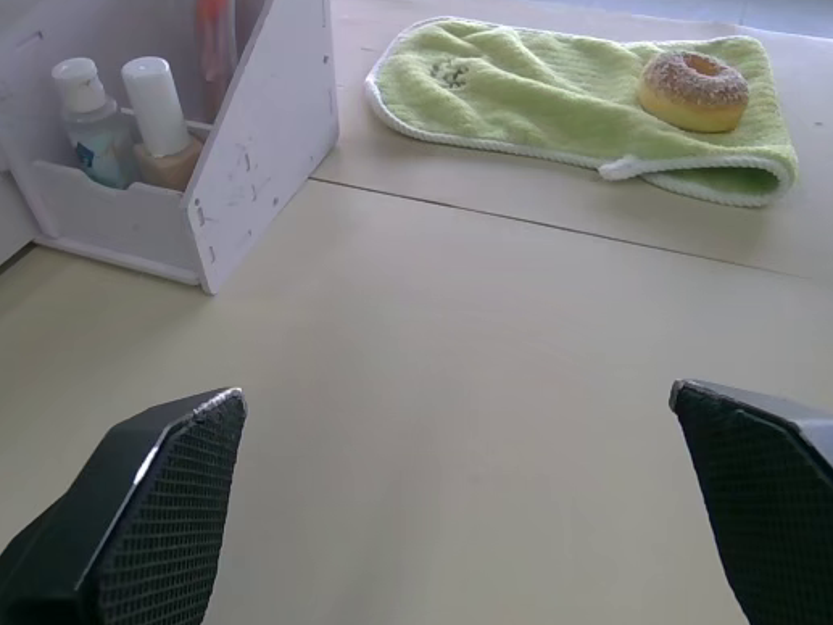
Would a ruler show the white round cap seen at (147, 76) as wider than 1 cm? (Y/N)
Y
